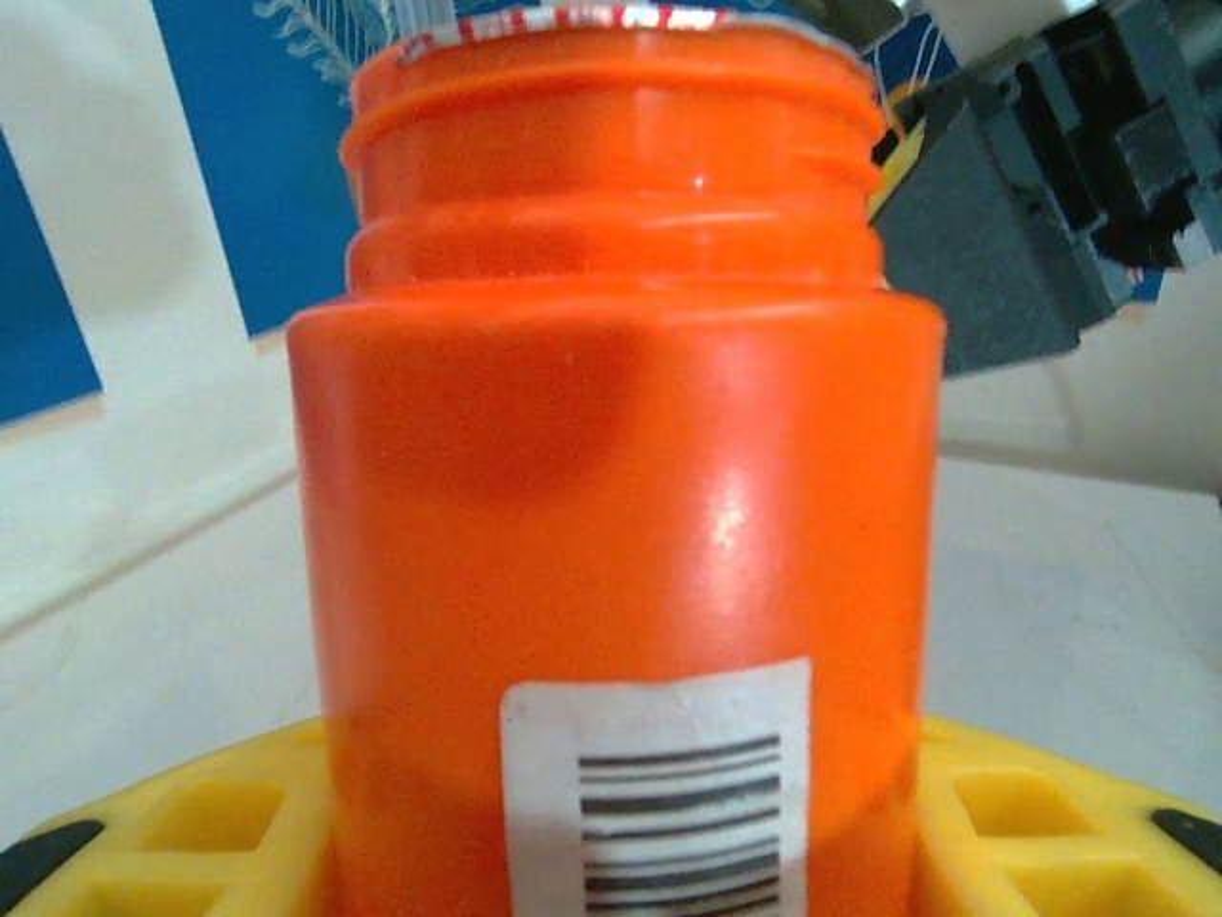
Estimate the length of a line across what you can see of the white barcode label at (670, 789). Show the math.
Actual size: about 2.3 cm
Edge pixels: (505, 789), (810, 789)
Size in pixels = 810 - 505 = 305 px
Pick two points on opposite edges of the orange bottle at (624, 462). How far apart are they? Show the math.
Actual size: about 5.0 cm
Edge pixels: (302, 462), (932, 462)
Size in pixels = 932 - 302 = 630 px
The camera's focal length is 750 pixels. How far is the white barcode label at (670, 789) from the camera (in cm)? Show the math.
Depth = focal length * actual size / size in pixels = 750 * 2.3 / 305 = 5.7 cm
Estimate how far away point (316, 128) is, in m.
0.662
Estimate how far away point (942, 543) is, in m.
0.512
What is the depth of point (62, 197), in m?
0.496
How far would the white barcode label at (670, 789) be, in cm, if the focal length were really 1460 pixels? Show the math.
Depth = focal length * actual size / size in pixels = 1460 * 2.3 / 305 = 11.0 cm
